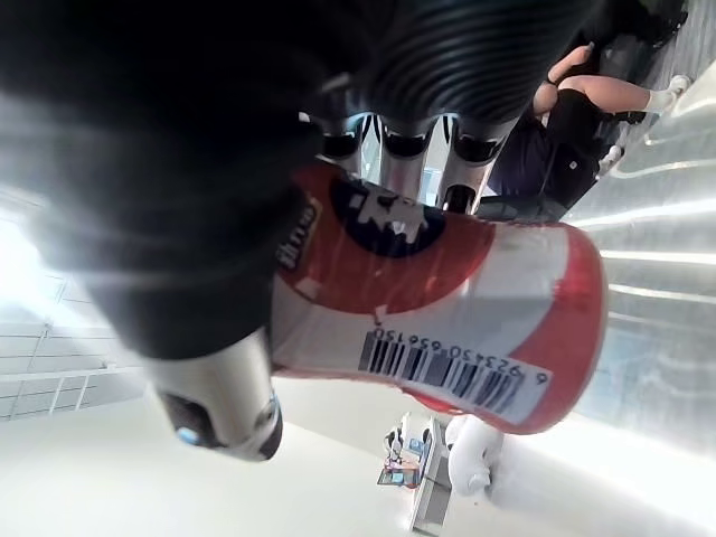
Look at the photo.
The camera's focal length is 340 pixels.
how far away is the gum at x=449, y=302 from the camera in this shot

Maybe 3.1 inches.

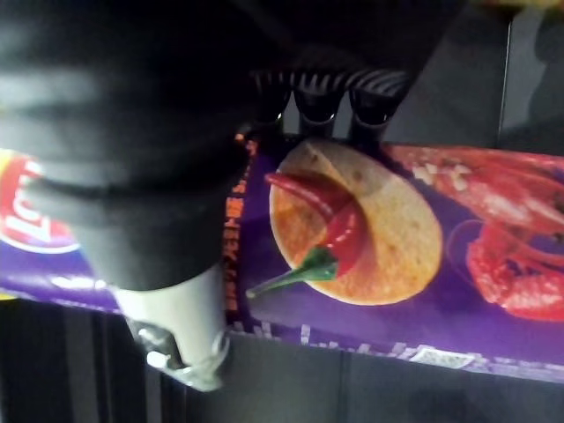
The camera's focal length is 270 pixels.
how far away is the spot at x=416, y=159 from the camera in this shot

Maybe 3.4 inches.

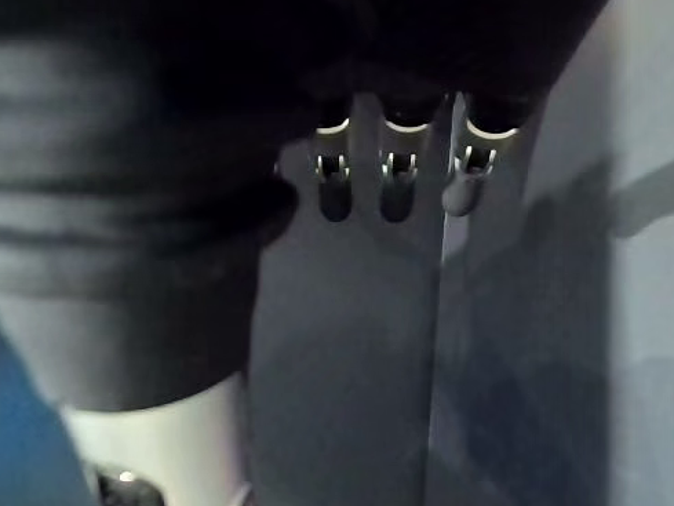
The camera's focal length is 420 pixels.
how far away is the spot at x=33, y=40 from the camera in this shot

Maybe 1.5 inches.

